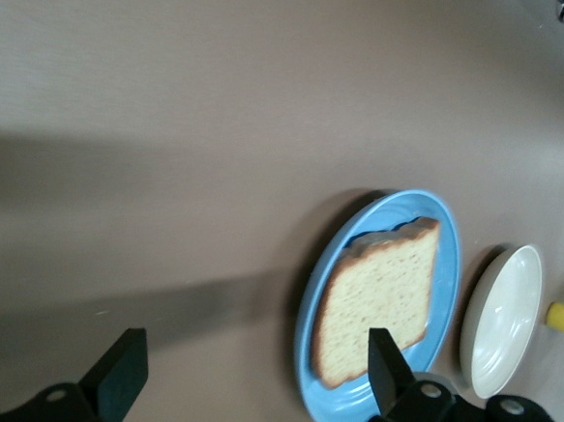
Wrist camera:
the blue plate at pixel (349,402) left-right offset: right 7 centimetres
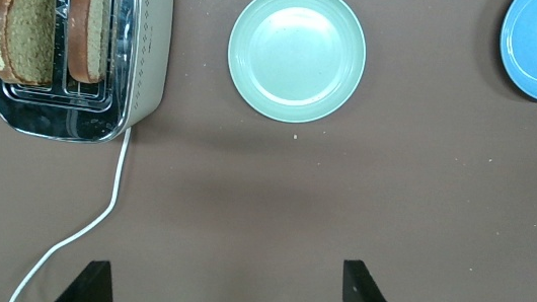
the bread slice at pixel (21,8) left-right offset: left 22 centimetres
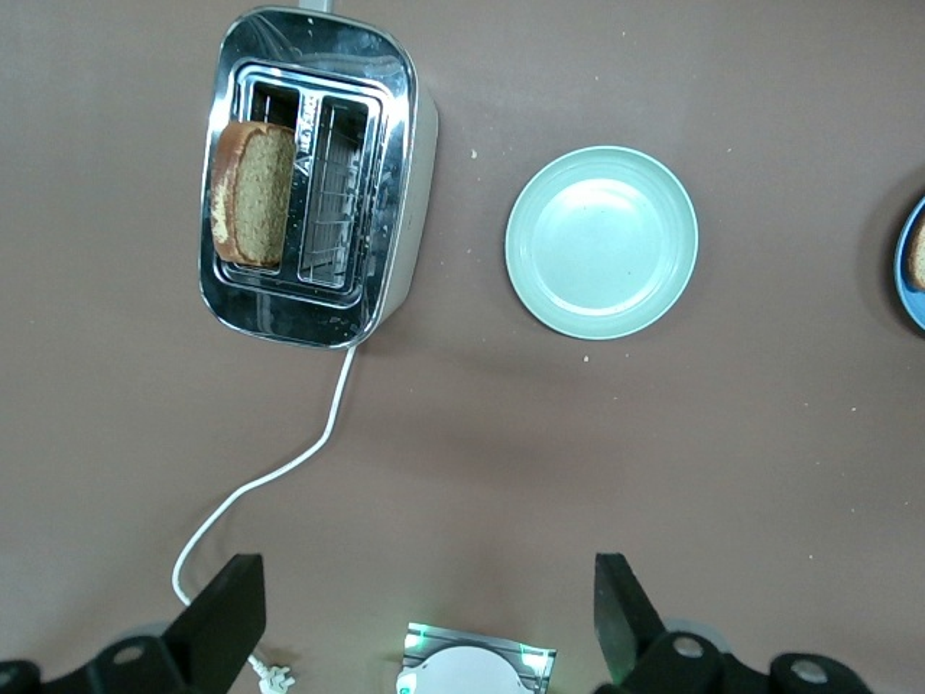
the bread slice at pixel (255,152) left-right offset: left 14 centimetres
